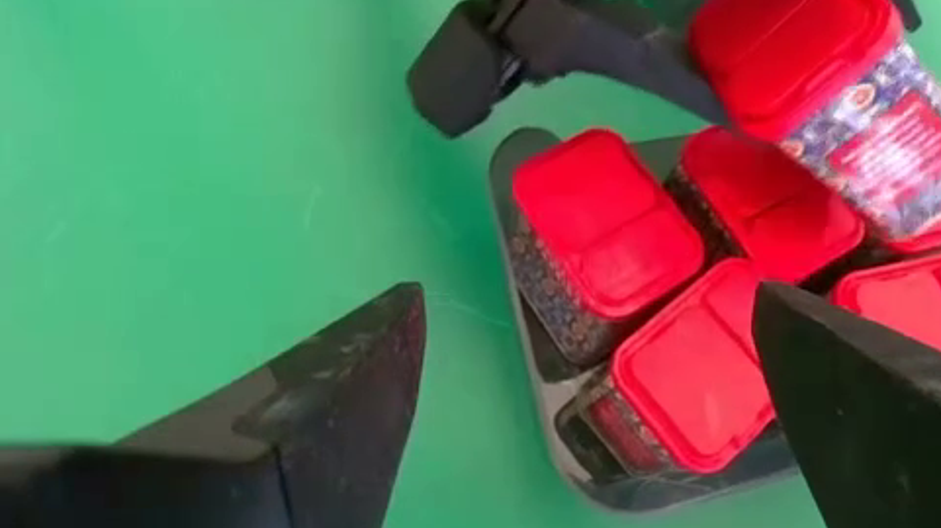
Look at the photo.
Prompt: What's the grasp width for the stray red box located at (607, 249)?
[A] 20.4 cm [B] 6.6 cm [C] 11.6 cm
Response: B

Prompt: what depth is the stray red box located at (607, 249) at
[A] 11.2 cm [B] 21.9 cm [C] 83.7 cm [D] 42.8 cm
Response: B

